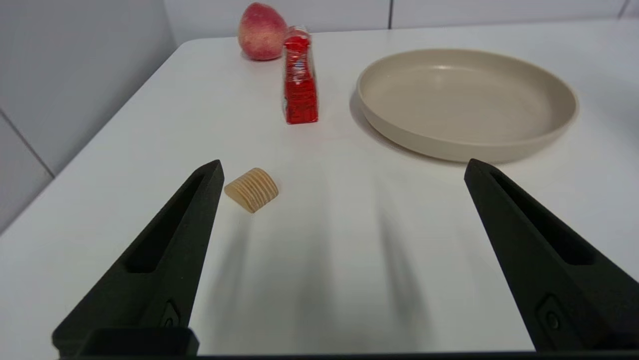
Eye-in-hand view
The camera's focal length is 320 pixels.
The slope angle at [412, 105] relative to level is 2 deg.
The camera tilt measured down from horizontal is 41 deg.
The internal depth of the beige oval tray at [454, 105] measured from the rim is 27 millimetres.
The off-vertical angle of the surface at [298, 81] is 1 deg.
